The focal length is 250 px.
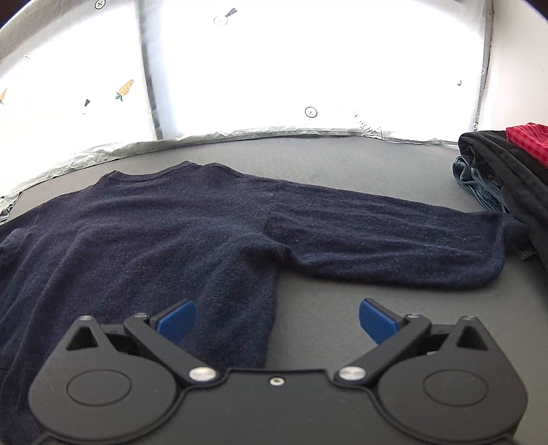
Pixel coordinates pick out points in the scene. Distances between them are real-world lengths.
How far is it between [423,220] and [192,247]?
0.309m

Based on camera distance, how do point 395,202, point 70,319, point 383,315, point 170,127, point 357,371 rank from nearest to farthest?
point 357,371
point 383,315
point 70,319
point 395,202
point 170,127

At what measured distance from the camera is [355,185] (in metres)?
0.403

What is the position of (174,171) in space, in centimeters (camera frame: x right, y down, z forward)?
(-18.8, -11.7, 41.9)

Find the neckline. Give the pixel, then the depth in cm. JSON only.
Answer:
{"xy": [161, 171], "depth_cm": 42.6}

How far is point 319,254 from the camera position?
0.278m

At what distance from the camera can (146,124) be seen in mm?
499

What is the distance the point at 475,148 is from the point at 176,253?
1.582 feet

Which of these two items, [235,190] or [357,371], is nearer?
[357,371]

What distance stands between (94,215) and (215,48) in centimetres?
39.7

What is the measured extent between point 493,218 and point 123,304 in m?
0.512

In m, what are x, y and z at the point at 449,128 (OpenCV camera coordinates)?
(0.473, -0.303, 0.550)

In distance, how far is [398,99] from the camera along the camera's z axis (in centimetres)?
51.4

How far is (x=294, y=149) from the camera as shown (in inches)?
20.01

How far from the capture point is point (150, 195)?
371 millimetres

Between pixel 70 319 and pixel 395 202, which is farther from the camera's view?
pixel 395 202

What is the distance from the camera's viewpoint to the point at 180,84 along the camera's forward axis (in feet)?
1.476

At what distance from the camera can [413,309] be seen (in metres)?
0.231
